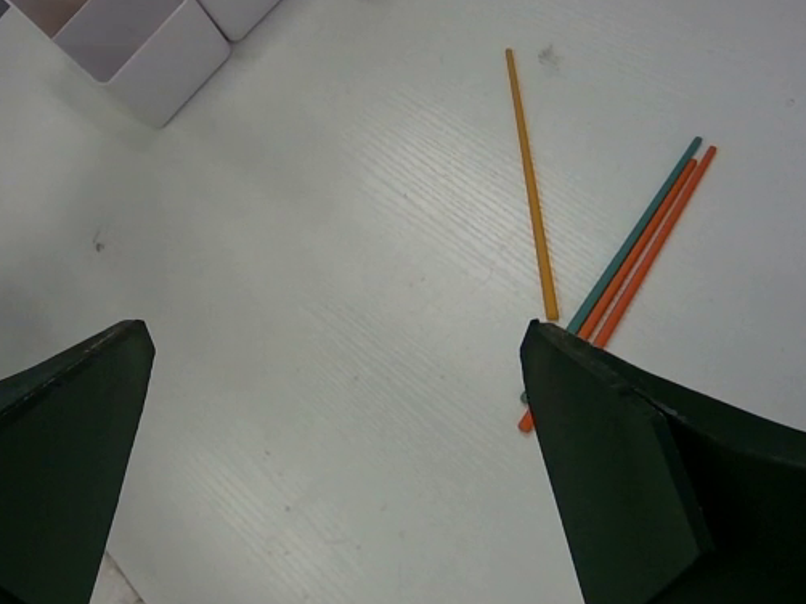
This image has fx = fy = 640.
Input: So in this frame, is the gripper off to the left or the right of the loose teal stick at pixel x=643, y=225?
Output: Left.
Input: Should the robot move its gripper left or right to line up with the yellow stick at pixel x=530, y=185?
Output: Right.
Input: If we drive the gripper forward 9 cm, do the fingertips stop short of the point where they'd be even with the loose teal stick at pixel x=643, y=225? True or false?
Output: True.
Input: Is it true that advancing the gripper 10 cm would make its fingertips overshoot the yellow stick at pixel x=530, y=185? True or false?
Output: False.
